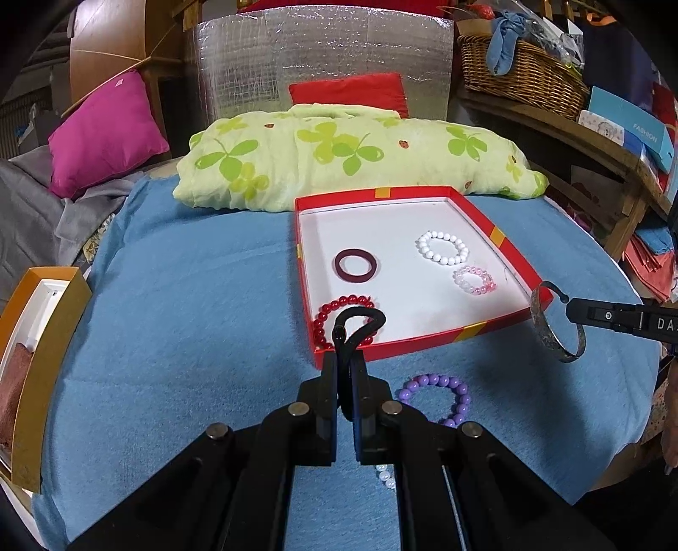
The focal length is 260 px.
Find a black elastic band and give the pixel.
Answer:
(360, 320)

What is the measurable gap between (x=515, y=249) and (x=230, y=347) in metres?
0.348

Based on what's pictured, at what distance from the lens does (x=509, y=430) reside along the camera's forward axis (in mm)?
159

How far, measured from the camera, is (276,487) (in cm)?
4.7

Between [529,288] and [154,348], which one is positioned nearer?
[154,348]

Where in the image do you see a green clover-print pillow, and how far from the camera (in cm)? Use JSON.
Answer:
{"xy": [339, 157], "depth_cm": 40.1}

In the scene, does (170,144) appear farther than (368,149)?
Yes

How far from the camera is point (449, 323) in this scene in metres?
0.235

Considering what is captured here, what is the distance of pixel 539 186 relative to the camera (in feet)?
1.528

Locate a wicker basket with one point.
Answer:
(521, 72)

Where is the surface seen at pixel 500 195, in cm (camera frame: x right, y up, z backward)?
(36.0, 21.4, -47.2)

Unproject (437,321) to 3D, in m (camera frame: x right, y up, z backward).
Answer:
(0.095, -0.029, -0.237)

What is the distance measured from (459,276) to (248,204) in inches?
13.28

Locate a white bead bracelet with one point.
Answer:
[443,247]

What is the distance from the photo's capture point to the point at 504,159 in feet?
1.365

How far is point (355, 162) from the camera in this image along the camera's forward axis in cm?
40.2

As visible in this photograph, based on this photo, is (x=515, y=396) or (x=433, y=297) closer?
(x=515, y=396)

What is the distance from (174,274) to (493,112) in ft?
3.413

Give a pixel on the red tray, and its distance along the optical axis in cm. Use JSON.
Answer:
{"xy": [500, 254], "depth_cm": 30.2}

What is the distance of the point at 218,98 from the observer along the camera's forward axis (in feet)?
2.312

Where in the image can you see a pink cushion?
(106,136)

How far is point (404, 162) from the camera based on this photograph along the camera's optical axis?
403 millimetres

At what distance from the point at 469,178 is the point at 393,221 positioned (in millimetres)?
207
